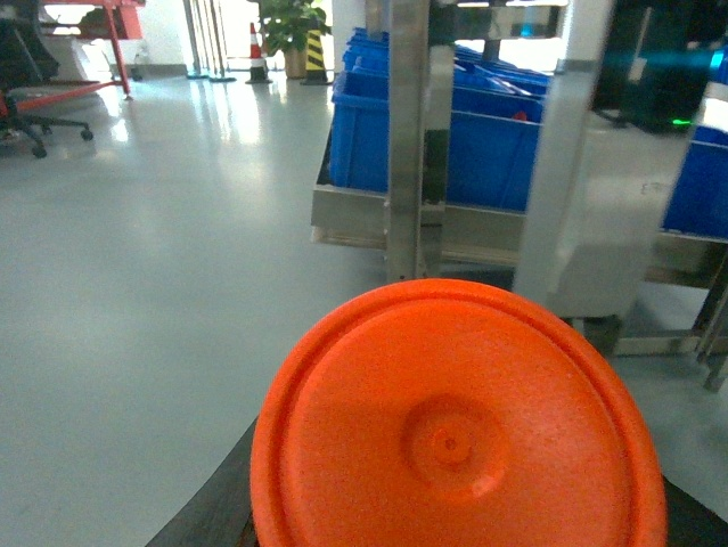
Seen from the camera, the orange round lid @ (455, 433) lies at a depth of 6.3 cm.
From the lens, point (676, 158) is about 14.5 cm away.
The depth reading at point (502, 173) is 83.1 cm.
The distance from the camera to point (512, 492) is 6.2 cm.
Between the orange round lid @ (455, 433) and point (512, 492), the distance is 1.1 cm.
